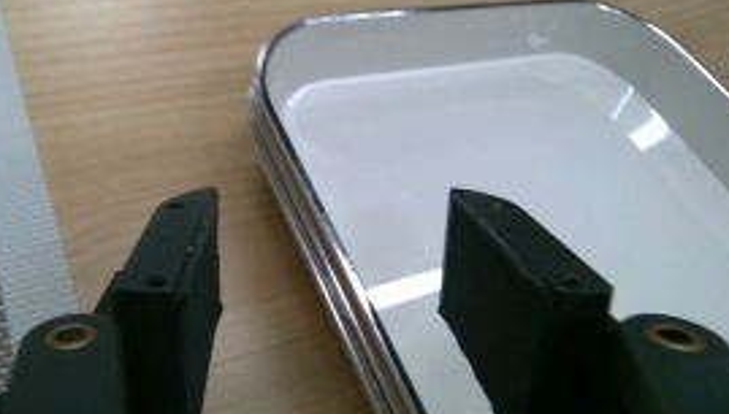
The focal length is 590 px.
Q: Check the photo: how much farther is the bare counter near (155, 41) than the spot at (74, 169) (centimeters)? Format: JSON
A: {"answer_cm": 3.5}
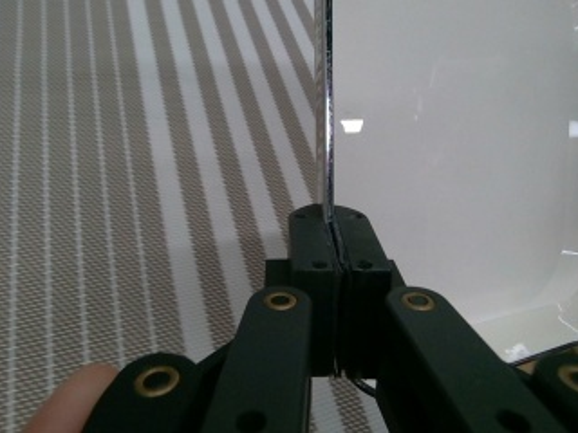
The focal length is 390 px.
Q: Check the photo: how much farther is the spot at (18, 85) than the tray near (486, 170) (centimeters)? Format: JSON
A: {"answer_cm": 6.1}
